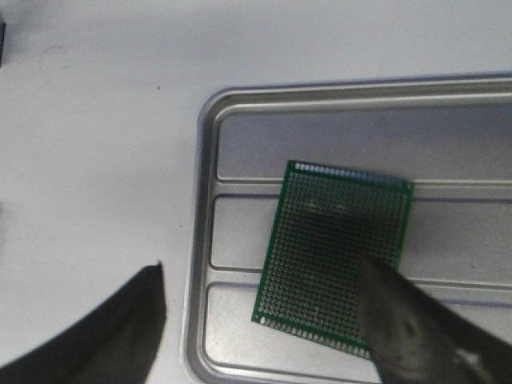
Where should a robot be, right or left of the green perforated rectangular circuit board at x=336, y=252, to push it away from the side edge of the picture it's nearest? Right.
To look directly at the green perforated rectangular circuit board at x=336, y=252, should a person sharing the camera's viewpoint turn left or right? Right.
